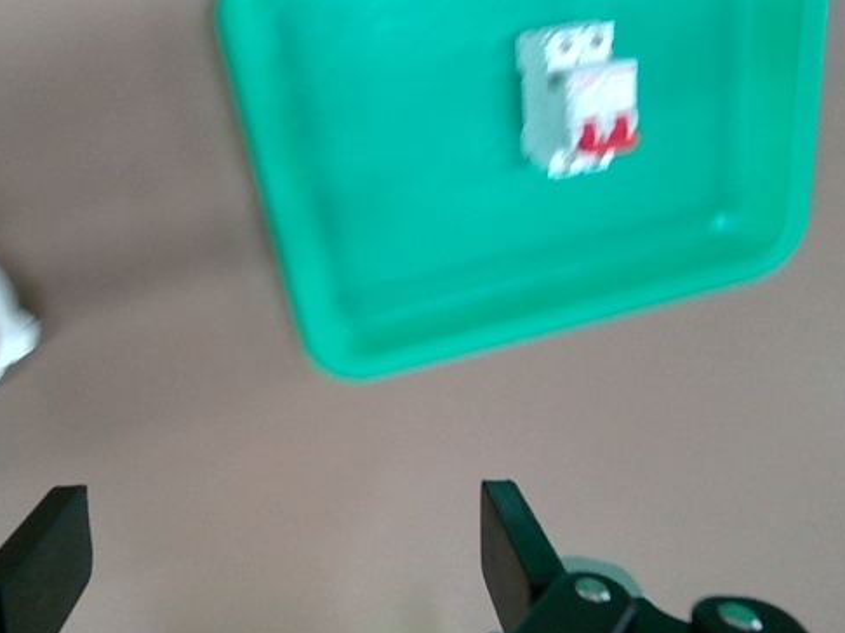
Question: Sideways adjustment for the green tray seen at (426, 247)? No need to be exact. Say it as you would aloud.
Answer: eight centimetres right

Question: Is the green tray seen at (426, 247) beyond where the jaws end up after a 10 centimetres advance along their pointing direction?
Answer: yes

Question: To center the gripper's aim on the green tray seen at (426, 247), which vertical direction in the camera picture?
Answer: up

